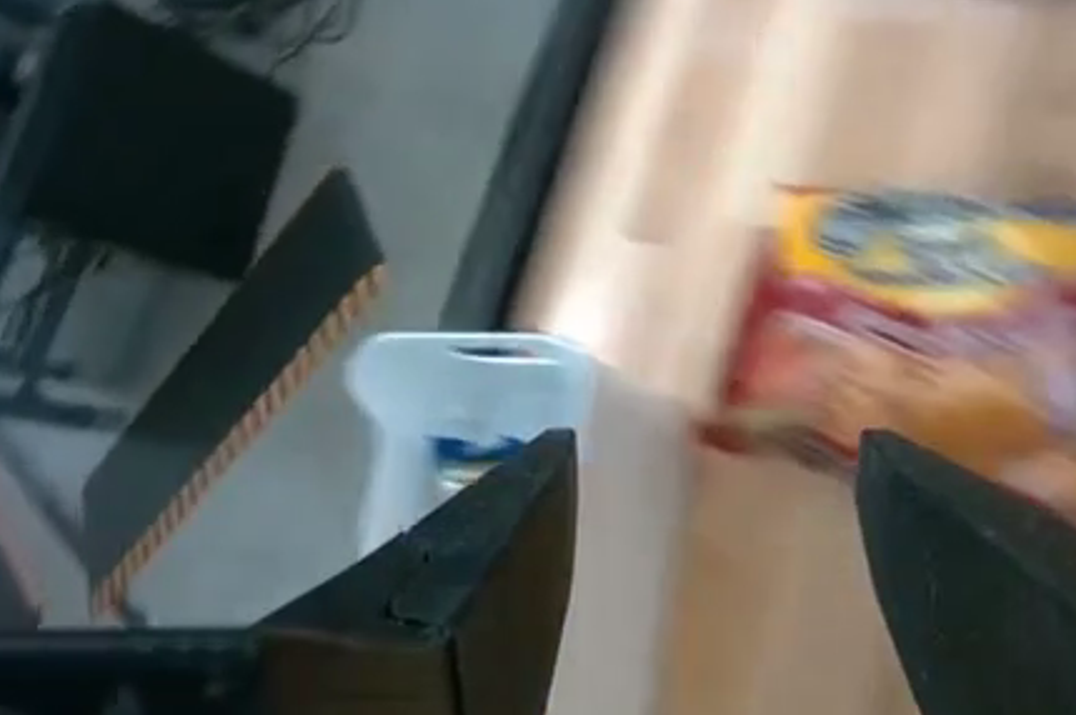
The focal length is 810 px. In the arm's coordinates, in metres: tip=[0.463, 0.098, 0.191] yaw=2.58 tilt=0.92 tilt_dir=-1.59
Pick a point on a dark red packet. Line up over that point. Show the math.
Dark red packet: at (964, 328)
Going straight down, the gripper lands at: (1025, 578)
Gap right in the image ≈ 0.003 m
Gap up in the image ≈ 0.072 m
Image right, in the arm's axes = (cos(yaw), sin(yaw)) = (cos(2.58), sin(2.58)) = (-0.846, 0.533)
Image up, in the arm's axes = (-sin(yaw), cos(yaw)) = (-0.533, -0.846)
Move = gap right × image right + gap up × image up = 0.003 × (-0.846, 0.533) + 0.072 × (-0.533, -0.846) = (-0.041, -0.059) m
Target = tip + move = (0.463, 0.098) + (-0.041, -0.059) = (0.422, 0.039) m
Distance to move = √((-0.041)² + (-0.059)²) = 0.072 m
Lined up to begin with (within 0.02 m)? 0.072 ≥ 0.02, so no
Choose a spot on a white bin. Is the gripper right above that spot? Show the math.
White bin: at (466, 401)
Going straight down, the gripper lands at: (1025, 578)
Gap right in the image ≈ -0.217 m
Gap up in the image ≈ 0.088 m
Image right, in the arm's axes = (cos(yaw), sin(yaw)) = (cos(2.58), sin(2.58)) = (-0.846, 0.533)
Image up, in the arm's axes = (-sin(yaw), cos(yaw)) = (-0.533, -0.846)
Move = gap right × image right + gap up × image up = -0.217 × (-0.846, 0.533) + 0.088 × (-0.533, -0.846) = (0.137, -0.190) m
Target = tip + move = (0.463, 0.098) + (0.137, -0.190) = (0.600, -0.092) m
Distance to move = √(0.137² + (-0.190)²) = 0.234 m
Lined up (within 0.02 m)? 0.234 ≥ 0.02, so no
